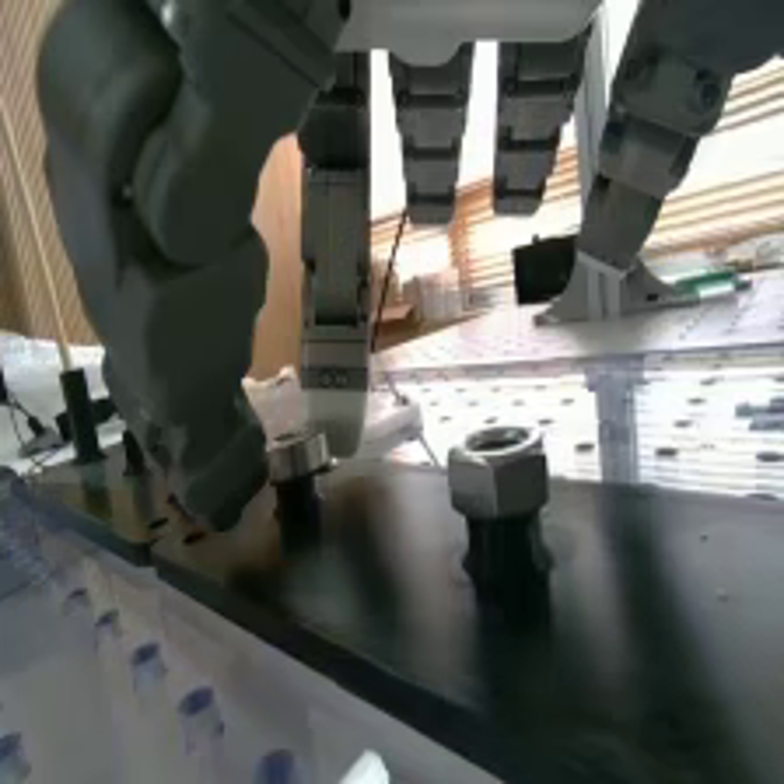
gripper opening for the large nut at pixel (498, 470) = 1.8 centimetres.
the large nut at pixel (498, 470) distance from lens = 8.5 centimetres.
